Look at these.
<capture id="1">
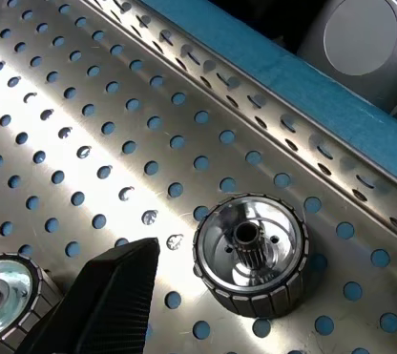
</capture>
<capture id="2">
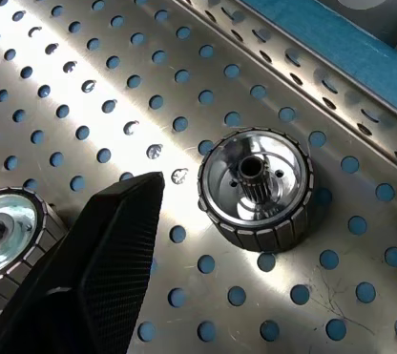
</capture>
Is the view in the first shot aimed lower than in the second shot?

no

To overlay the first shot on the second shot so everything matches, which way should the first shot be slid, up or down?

up

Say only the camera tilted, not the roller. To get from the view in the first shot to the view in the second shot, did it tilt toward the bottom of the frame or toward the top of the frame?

toward the bottom of the frame

